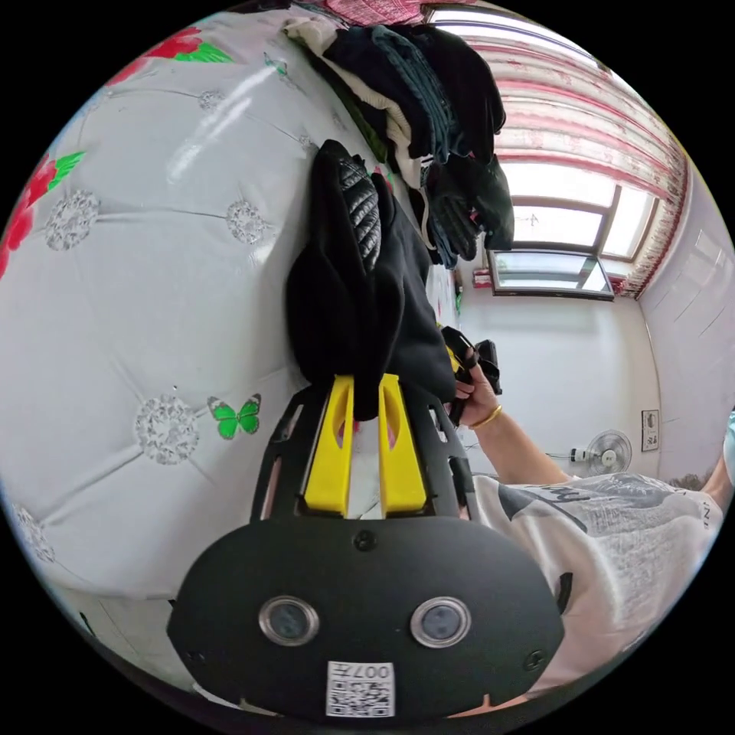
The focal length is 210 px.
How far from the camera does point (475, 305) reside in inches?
114.72

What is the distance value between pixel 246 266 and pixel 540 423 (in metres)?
3.17

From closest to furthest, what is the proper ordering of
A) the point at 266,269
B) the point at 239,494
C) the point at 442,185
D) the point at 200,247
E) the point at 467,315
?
1. the point at 200,247
2. the point at 239,494
3. the point at 266,269
4. the point at 442,185
5. the point at 467,315

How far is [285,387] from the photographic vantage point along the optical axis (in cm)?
21.1

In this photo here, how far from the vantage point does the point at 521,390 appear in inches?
95.30

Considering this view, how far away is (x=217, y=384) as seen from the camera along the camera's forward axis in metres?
0.14

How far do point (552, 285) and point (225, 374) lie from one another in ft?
12.09

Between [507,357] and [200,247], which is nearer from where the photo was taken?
[200,247]

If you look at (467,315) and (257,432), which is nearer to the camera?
(257,432)

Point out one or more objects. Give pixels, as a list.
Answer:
- window [559, 256]
- standing fan [605, 452]
- white printed shirt [605, 536]
- bed [138, 253]
- black long sleeve [360, 291]

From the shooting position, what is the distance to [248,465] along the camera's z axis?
0.531 ft

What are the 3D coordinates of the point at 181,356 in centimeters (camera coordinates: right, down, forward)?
(-13.2, -1.3, 11.6)

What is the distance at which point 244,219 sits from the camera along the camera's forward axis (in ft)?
0.49

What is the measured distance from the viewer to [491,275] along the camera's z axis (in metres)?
2.55

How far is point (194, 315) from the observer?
4.87 inches

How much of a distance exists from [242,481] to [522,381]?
311.2 cm

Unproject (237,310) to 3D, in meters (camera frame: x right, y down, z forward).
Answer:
(-0.113, -0.054, 0.159)

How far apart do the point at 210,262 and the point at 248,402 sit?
122 millimetres
